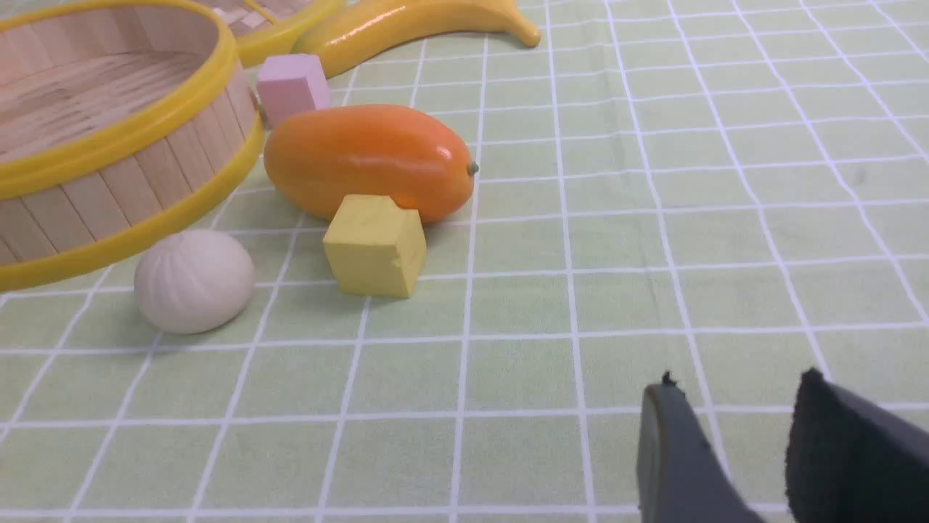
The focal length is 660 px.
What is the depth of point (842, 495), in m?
0.10
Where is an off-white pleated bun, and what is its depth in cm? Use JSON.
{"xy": [194, 282], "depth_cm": 30.9}
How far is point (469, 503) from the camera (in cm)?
25.2
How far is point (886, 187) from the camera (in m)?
0.35
